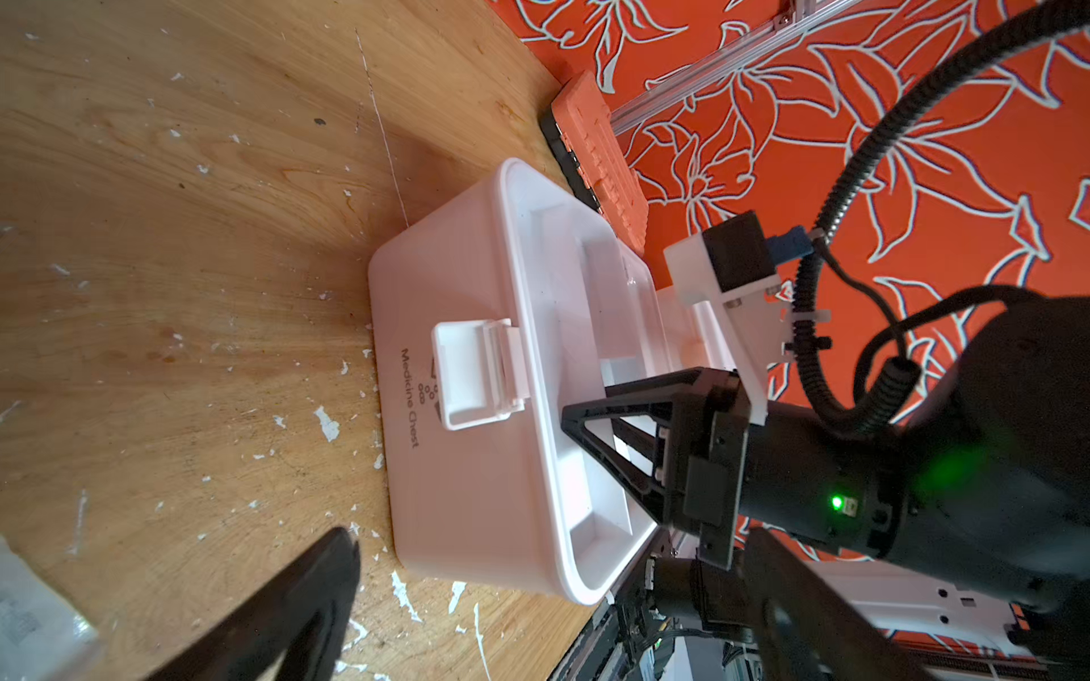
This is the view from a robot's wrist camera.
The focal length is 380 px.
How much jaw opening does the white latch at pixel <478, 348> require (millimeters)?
approx. 40 millimeters
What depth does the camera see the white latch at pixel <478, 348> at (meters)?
approx. 0.182 meters
